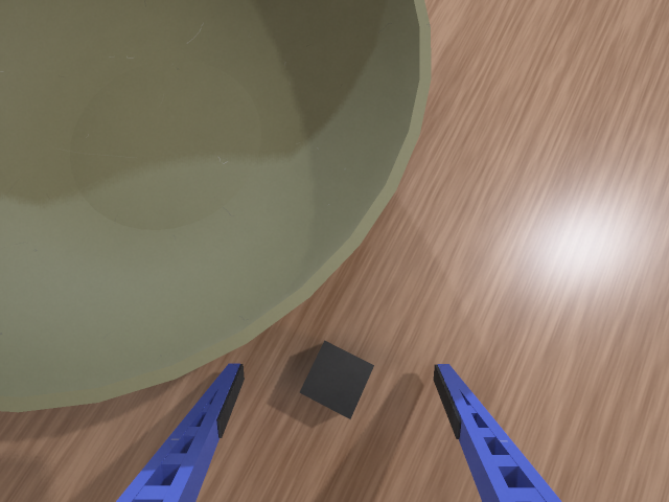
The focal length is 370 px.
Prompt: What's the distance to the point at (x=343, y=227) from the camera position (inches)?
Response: From the lens, the point at (x=343, y=227) is about 4.1 inches away.

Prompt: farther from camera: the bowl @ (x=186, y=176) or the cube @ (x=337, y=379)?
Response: Of the bowl @ (x=186, y=176) and the cube @ (x=337, y=379), the one farther from the camera is the bowl.

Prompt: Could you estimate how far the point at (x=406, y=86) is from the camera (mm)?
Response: The point at (x=406, y=86) lies at roughly 108 millimeters from the camera.

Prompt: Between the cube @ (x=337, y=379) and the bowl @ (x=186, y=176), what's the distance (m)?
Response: The distance separating the cube @ (x=337, y=379) and the bowl @ (x=186, y=176) is roughly 0.098 meters.

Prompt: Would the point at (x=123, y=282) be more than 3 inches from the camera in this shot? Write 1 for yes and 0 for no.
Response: 1

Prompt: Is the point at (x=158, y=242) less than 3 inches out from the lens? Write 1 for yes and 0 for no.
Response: 0

